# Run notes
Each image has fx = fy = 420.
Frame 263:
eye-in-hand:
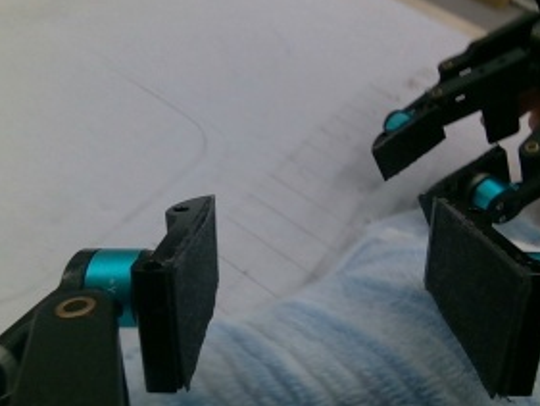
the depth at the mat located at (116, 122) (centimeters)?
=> 22.5
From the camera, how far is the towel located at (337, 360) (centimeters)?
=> 13.5
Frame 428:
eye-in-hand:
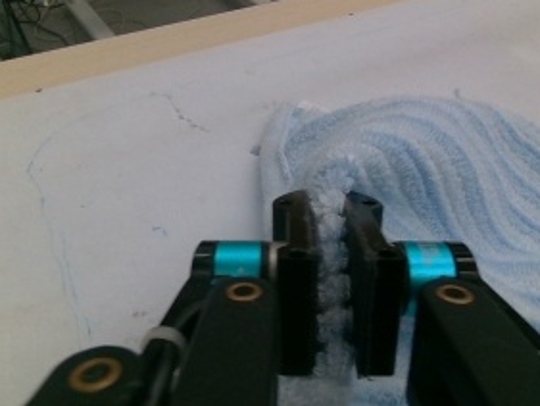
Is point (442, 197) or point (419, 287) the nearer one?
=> point (419, 287)
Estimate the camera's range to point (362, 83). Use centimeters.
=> 23.1
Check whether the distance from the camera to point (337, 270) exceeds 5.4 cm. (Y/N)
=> Y.
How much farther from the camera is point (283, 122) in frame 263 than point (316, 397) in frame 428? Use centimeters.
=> 17.0
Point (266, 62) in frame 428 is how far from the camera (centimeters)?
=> 24.3
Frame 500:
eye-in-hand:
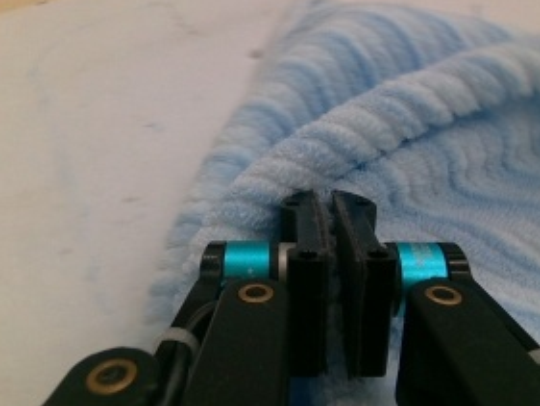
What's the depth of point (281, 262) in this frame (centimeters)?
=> 8.3
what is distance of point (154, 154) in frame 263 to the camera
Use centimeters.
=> 21.6
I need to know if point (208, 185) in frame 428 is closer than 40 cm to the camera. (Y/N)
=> Y.
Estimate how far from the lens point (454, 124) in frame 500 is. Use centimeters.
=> 13.5
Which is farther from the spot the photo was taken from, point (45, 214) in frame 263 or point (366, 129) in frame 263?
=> point (366, 129) in frame 263
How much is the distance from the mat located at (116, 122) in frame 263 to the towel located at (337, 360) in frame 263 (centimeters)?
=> 16.6
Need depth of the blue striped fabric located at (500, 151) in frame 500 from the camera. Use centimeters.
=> 13.6
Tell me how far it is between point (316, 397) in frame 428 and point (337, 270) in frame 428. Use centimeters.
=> 2.7
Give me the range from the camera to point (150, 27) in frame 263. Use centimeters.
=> 29.5
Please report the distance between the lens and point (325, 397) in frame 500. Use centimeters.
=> 8.7
